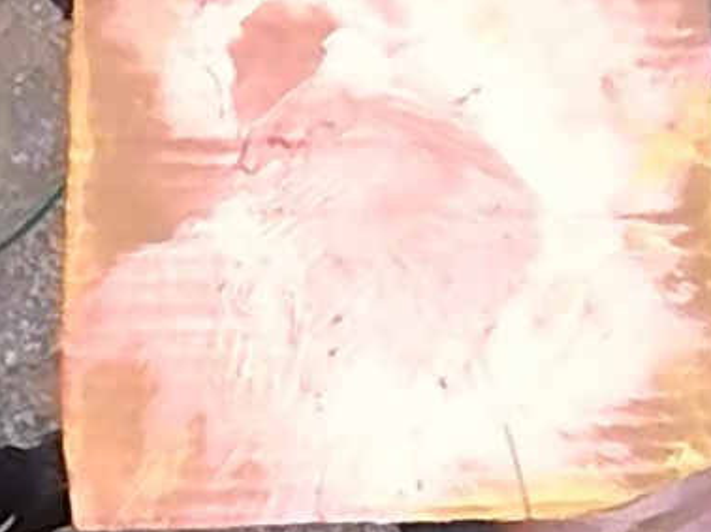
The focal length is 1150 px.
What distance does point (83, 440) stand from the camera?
0.29 meters

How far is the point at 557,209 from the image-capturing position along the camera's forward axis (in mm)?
312

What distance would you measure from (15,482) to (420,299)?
2.393 feet

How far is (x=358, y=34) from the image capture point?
0.31 metres

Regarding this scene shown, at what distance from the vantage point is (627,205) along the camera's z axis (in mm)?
315

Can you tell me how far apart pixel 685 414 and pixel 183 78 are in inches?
6.36

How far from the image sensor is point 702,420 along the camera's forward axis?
0.31 m

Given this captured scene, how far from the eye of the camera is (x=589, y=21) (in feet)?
1.06

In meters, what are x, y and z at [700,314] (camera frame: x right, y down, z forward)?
(0.094, 0.013, 0.313)

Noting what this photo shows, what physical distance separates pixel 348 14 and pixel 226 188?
0.06m

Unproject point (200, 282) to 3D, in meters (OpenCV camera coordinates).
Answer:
(-0.040, 0.004, 0.301)

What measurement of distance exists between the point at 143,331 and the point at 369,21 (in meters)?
0.10

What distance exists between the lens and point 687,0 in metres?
0.33

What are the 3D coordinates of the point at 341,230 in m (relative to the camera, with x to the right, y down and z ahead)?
(-0.004, -0.010, 0.305)

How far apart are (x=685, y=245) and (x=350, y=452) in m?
0.11

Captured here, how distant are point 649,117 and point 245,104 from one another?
0.11 metres

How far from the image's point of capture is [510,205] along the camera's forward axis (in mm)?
310

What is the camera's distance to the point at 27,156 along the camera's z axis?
1.18m
